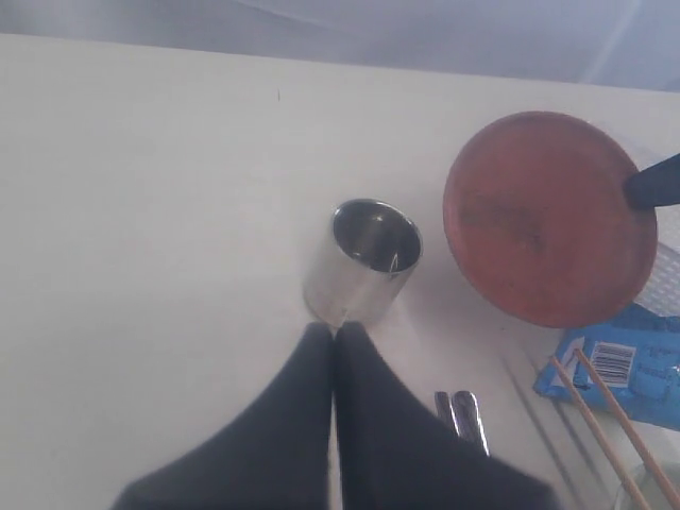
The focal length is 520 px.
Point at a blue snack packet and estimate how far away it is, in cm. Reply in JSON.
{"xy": [631, 350], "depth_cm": 37.4}
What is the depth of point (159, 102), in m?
0.54
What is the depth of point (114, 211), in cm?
42.6
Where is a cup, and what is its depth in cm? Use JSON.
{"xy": [369, 254], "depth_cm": 38.4}
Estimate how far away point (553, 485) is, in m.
0.36
